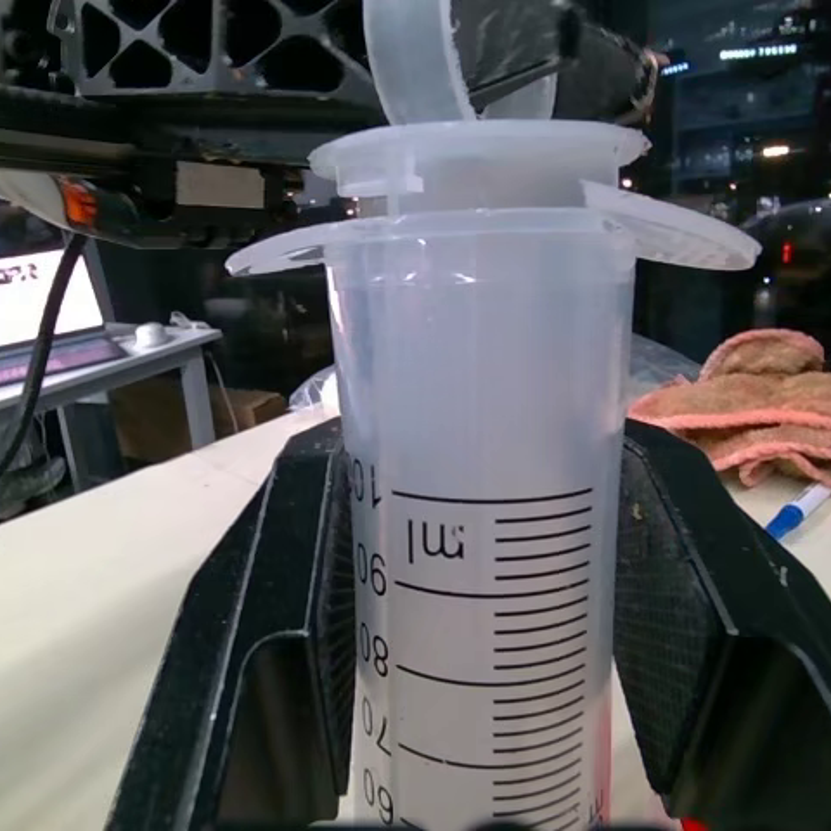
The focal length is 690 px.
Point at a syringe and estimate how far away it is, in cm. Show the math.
Location: (471, 502)
Endpoints: (355, 771), (528, 120)
Apparent span = sqrt((528 - 355)^2 + (771 - 120)^2) = 674 px
True span ≈ 7.4 cm
Depth = focal length * true span / apparent span = 690 * 7.4 / 674 = 7.6 cm
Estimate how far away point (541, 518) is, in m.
0.070
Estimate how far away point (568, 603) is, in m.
0.072
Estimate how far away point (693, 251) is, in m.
0.079
